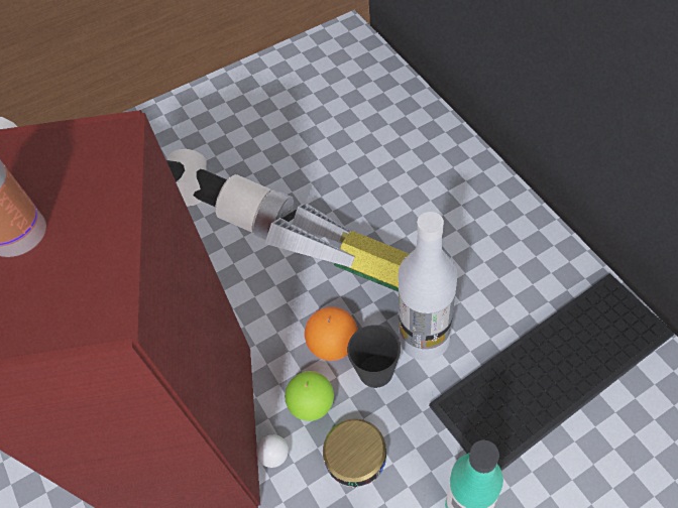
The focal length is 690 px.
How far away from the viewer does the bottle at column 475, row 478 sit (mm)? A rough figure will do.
736 mm
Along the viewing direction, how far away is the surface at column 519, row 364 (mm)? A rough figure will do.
985 mm
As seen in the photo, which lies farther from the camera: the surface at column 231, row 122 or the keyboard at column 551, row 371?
The surface at column 231, row 122
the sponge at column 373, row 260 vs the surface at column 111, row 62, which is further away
The surface at column 111, row 62
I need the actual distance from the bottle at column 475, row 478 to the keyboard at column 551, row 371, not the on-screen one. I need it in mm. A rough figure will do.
295 mm
